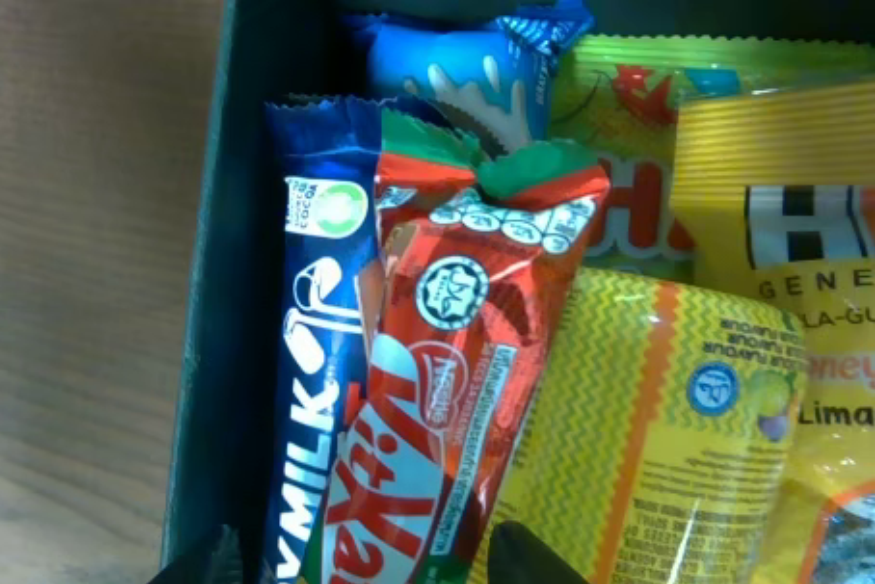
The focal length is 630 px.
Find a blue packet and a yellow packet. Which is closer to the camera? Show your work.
Blue packet: pixel (478, 68), depth ~ 12.3 cm
Yellow packet: pixel (650, 455), depth ~ 8.7 cm
Comparison: 8.7 < 12.3
Closer to the camera: yellow packet
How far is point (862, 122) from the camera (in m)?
0.112
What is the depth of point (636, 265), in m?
0.137
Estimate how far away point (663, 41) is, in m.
0.132
